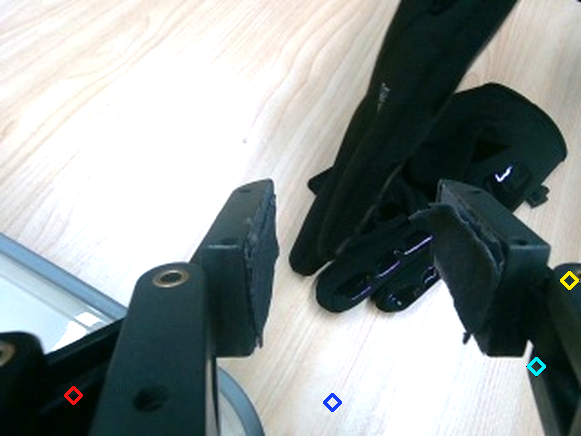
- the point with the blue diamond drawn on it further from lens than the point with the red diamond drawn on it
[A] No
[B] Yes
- B
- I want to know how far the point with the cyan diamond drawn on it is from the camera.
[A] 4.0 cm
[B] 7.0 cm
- B
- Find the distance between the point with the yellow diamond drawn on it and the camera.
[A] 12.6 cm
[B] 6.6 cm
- B
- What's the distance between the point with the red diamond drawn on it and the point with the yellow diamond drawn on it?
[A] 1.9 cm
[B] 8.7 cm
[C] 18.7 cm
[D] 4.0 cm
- B
